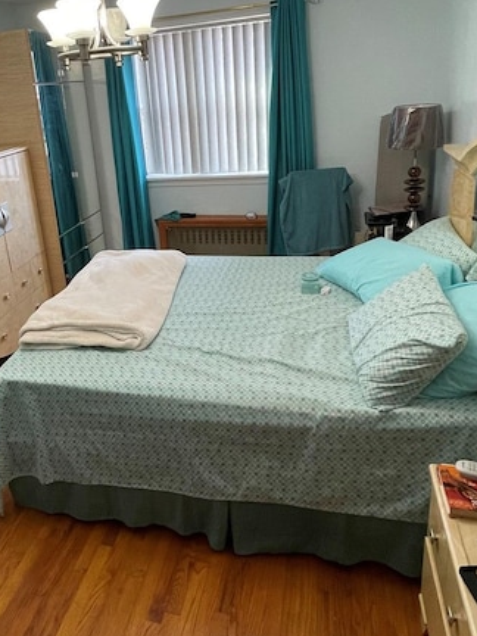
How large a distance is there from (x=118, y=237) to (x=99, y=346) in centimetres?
263

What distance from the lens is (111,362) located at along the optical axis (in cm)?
199

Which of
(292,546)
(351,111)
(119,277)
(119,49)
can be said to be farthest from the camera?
(351,111)

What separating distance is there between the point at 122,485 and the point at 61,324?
69cm

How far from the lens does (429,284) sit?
199cm

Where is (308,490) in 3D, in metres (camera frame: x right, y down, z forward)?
(0.22, 0.56, 1.84)

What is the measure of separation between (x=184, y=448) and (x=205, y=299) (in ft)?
2.91

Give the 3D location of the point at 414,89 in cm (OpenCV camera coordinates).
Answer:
(123, -164, 356)

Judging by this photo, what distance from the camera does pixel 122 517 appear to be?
2.08 meters

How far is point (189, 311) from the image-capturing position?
2.44 m

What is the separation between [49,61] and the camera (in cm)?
340

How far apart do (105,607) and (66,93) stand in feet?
11.7

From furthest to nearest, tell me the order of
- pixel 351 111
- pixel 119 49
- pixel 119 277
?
pixel 351 111
pixel 119 277
pixel 119 49

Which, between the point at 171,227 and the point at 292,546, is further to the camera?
the point at 171,227

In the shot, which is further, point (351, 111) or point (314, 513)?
point (351, 111)

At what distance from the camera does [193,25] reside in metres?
3.55

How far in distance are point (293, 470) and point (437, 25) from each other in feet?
10.3

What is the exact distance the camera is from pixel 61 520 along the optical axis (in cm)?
214

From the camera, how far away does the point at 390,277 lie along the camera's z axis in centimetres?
231

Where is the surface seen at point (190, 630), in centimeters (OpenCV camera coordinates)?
(-17, 98, 176)

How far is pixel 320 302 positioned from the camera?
2.49 meters

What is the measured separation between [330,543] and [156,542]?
65cm

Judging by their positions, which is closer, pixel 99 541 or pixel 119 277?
pixel 99 541
